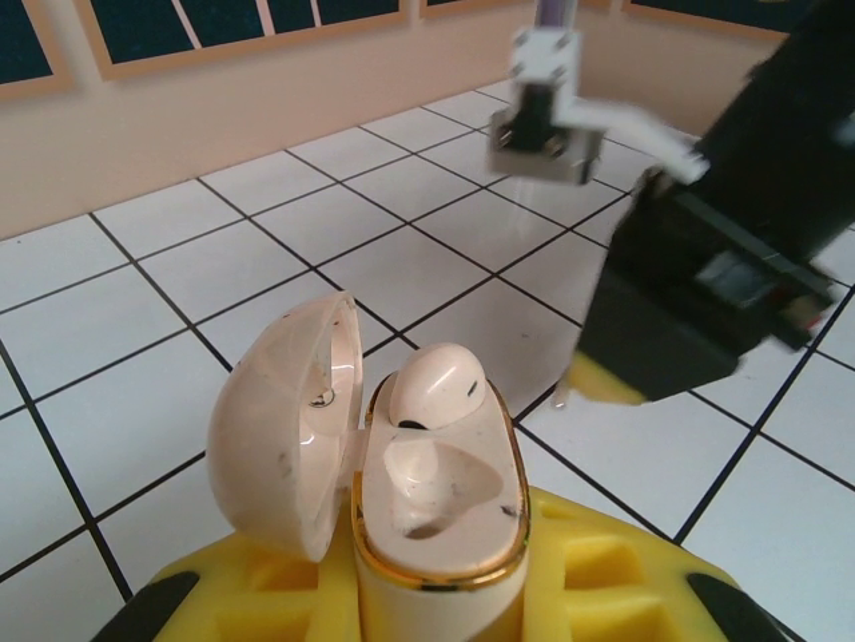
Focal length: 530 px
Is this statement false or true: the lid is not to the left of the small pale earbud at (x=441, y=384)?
False
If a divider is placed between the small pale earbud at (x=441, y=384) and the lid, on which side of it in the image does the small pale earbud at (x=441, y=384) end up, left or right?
Right
